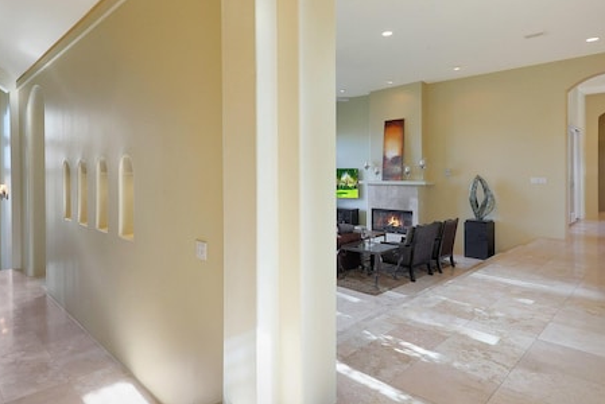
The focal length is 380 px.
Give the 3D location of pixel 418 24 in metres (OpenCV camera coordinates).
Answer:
(1.48, -2.31, 4.97)

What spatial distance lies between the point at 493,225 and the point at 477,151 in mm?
1513

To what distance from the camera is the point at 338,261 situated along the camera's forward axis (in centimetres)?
681

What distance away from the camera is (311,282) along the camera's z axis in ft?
6.64

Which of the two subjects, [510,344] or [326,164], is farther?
[510,344]

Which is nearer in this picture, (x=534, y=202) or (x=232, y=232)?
(x=232, y=232)

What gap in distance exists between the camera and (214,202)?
2463 millimetres

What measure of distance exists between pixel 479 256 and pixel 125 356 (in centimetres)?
678

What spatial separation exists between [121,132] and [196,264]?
1.68m

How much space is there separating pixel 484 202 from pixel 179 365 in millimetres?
6902

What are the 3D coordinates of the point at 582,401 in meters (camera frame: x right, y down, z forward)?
(1.52, 1.09, 2.35)

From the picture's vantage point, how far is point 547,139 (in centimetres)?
732

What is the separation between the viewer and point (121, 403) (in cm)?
330

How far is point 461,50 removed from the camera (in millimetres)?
6202

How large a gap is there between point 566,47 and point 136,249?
6950mm

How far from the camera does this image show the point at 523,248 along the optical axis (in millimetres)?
6600

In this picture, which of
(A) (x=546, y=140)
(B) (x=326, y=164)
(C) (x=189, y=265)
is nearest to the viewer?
(B) (x=326, y=164)

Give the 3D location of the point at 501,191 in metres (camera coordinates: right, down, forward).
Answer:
(3.86, -0.23, 7.93)

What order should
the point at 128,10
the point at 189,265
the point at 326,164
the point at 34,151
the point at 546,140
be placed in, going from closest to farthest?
the point at 326,164
the point at 189,265
the point at 128,10
the point at 34,151
the point at 546,140

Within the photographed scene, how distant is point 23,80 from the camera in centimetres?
626

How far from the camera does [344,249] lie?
6494 millimetres

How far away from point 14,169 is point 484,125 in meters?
9.39

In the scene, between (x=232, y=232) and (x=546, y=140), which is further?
(x=546, y=140)
